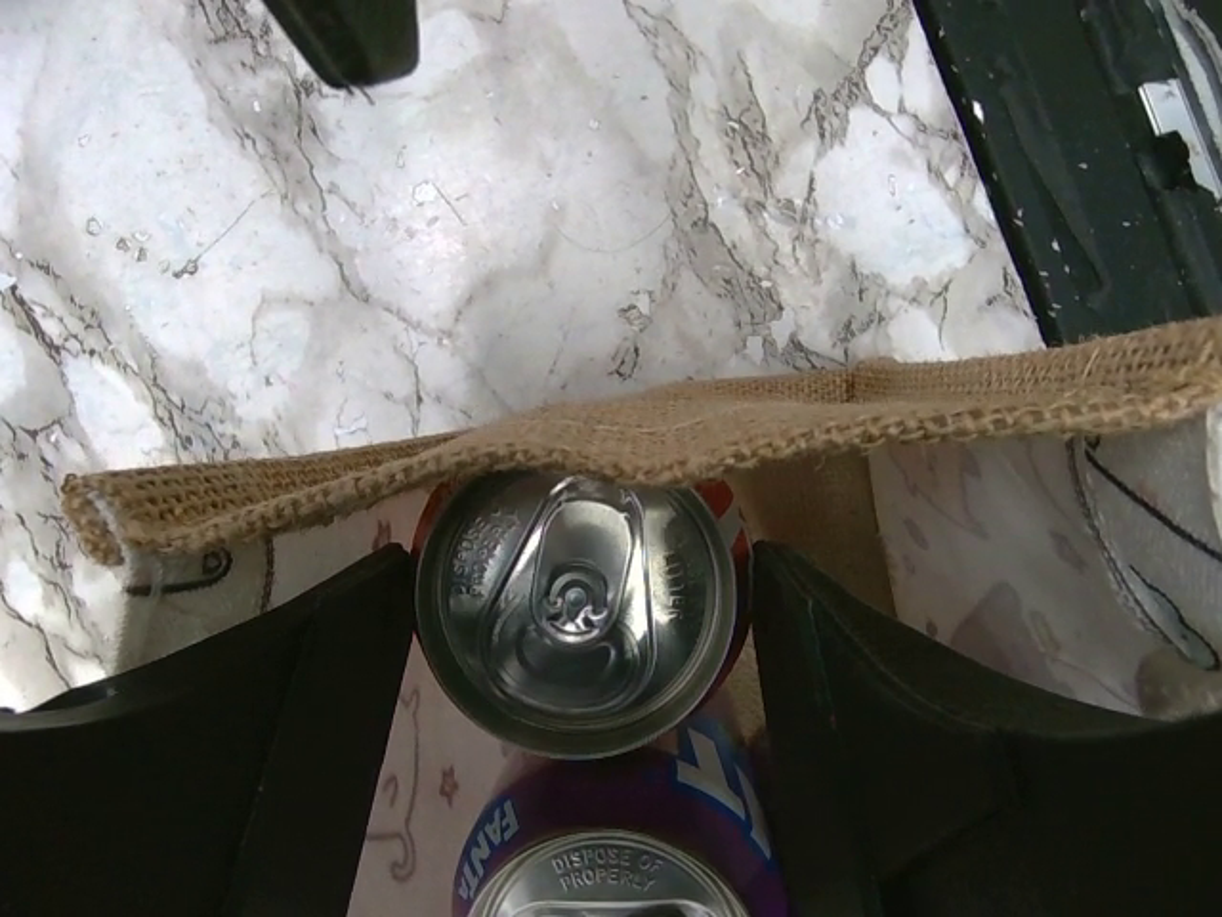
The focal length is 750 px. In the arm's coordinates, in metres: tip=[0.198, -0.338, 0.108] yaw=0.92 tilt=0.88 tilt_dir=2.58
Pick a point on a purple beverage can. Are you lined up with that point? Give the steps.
Purple beverage can: pixel (655, 830)
Where the gripper would land, going straight down: (581, 561)
Offset right in the picture ≈ 0.016 m
Offset up in the picture ≈ -0.046 m
Picture right, in the arm's axes = (cos(yaw), sin(yaw)) = (cos(0.92), sin(0.92)) = (0.606, 0.796)
Picture up, in the arm's axes = (-sin(yaw), cos(yaw)) = (-0.796, 0.606)
Move = offset right × picture right + offset up × picture up = 0.016 × (0.606, 0.796) + (-0.046) × (-0.796, 0.606) = (0.046, -0.015) m
Target = tip + move = (0.198, -0.338) + (0.046, -0.015) = (0.244, -0.353) m
Distance to move = √(0.046² + (-0.015)²) = 0.048 m
Lined up (within 0.02 m)? 0.048 ≥ 0.02, so no
